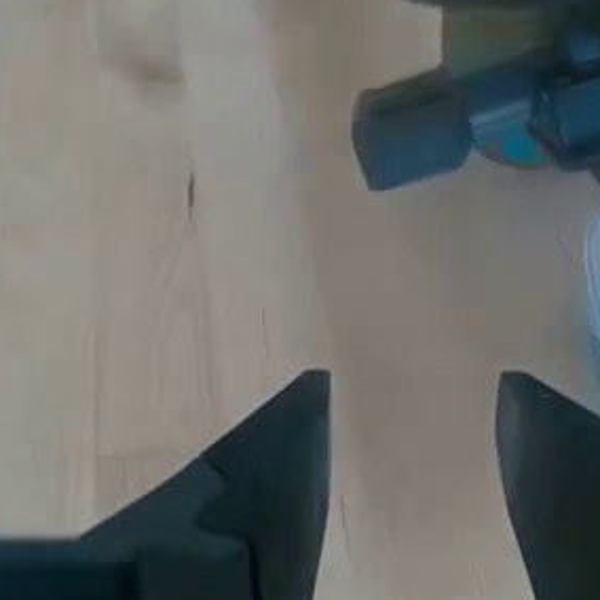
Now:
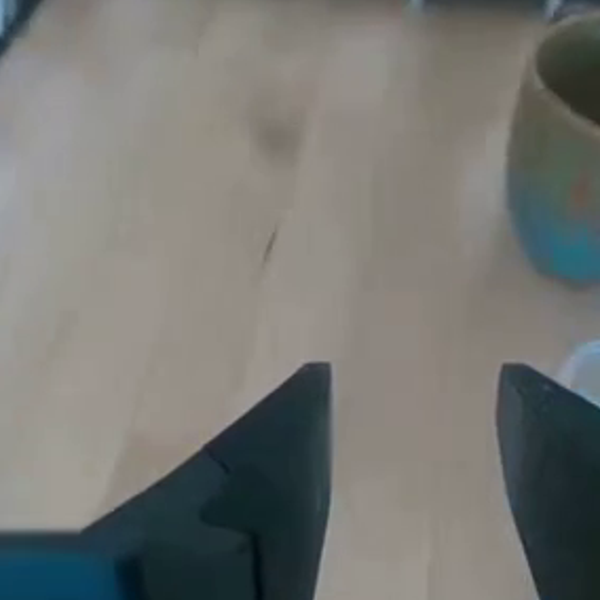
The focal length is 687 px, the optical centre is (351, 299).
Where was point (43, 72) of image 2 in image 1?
out of view
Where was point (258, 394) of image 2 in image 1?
[240, 363]
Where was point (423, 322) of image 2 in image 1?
[394, 240]
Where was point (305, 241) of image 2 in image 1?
[229, 182]
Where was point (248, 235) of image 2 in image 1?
[158, 188]
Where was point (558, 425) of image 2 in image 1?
on the gripper
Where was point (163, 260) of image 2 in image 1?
[62, 238]
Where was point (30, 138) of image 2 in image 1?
out of view
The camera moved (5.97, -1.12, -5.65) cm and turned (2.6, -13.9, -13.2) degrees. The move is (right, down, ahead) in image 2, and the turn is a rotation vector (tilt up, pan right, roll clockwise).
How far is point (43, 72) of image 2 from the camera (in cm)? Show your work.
Same point in image 1: out of view, so can't triangulate
Depth ≈ 48.1 cm
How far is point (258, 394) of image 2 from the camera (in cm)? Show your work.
Same point in image 1: (240, 363)
Lens distortion: small
Corrected for the turn = (240, 363) rotated by (-2.6, 13.9, 13.2) degrees = (391, 386)
Parallax in x = 391 - 258 = 133 px
Pixels from centre = 391 - 351 = 40 px
Depth = (focal length · move right - pixels from centre · move ahead) / parallax = (687 · 5.97 - 40 · (-5.65)) / 133 = (4101.39 - (-226)) / 133 = 4327.39 / 133 = 32.5 cm
